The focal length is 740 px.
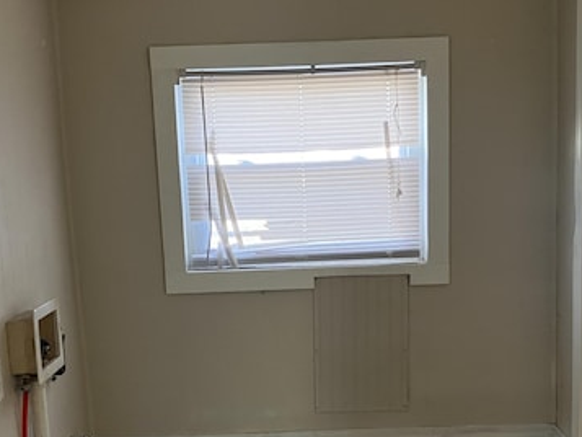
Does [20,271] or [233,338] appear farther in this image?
[233,338]

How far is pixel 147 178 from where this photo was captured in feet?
10.8

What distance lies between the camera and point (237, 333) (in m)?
3.35

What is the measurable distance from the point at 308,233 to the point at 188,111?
76 centimetres

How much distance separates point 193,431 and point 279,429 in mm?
405

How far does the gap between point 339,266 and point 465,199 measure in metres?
0.63

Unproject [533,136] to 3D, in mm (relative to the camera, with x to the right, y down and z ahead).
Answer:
(1072, -359, 3285)

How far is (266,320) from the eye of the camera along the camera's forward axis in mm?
3345

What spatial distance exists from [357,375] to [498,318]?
0.69 metres

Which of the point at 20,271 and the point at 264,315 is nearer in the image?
the point at 20,271

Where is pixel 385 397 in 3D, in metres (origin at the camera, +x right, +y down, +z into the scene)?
(0.44, 0.83, 3.36)

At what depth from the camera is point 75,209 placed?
10.8 ft

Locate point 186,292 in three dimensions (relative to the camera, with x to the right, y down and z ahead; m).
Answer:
(-0.47, 0.34, 3.31)

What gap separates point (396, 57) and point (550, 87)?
0.68 metres

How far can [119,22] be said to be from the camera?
323cm

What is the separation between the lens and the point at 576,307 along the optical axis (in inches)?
119

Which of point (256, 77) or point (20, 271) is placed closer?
point (20, 271)

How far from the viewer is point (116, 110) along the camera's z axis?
10.7 ft

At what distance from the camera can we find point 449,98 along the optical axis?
327 cm

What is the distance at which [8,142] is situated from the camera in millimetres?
2562

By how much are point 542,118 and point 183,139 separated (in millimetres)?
1583
